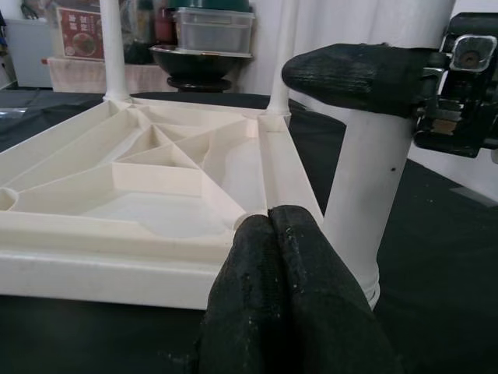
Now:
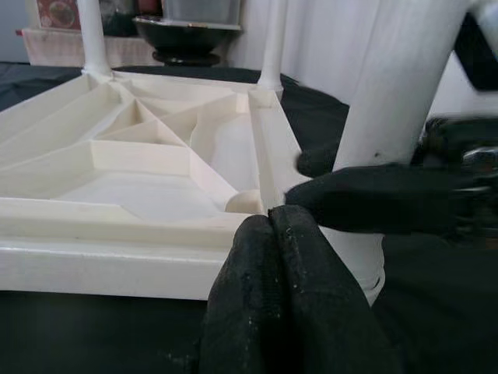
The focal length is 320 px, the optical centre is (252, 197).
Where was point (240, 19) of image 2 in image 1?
[251, 47]
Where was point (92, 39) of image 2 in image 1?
[114, 68]
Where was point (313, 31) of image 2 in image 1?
hidden
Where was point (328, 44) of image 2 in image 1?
hidden
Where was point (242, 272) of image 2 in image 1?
on the gripper
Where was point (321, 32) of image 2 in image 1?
hidden
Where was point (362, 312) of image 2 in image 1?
on the gripper
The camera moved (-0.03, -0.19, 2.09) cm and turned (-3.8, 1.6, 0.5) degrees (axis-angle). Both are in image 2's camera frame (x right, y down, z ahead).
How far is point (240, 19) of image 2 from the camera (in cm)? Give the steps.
Same point in image 1: (251, 47)
Lens distortion: too large to triangulate
Depth ≈ 97.9 cm
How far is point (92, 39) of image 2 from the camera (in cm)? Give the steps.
Same point in image 1: (114, 68)
Lens distortion: too large to triangulate
Depth ≈ 46.6 cm
